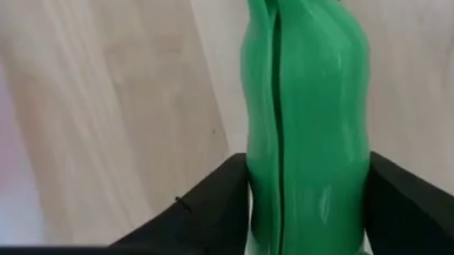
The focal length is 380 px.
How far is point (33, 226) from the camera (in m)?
0.205
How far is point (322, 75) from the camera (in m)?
0.088
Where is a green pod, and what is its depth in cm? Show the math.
Position in the image: (305, 48)
Endpoints: (248, 135), (366, 133)
Size in pixels = √((366 - 248)² + (135 - 133)²) = 118 px
Real size ≈ 2.9 cm
Distance from the camera = focal length · real size / size in pixels = 380 · 2.9 / 118 = 9.3 cm
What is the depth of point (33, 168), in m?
0.202
